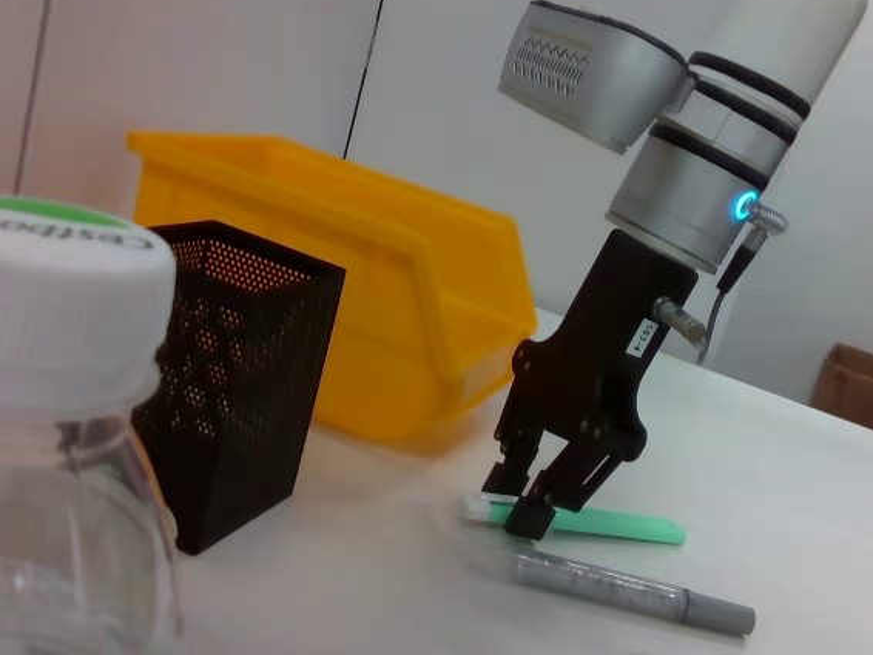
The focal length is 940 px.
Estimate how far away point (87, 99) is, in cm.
57.1
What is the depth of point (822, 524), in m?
0.558
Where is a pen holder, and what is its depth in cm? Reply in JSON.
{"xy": [233, 379], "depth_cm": 34.5}
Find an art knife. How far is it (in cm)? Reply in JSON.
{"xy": [617, 526], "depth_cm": 46.7}
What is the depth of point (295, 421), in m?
0.400
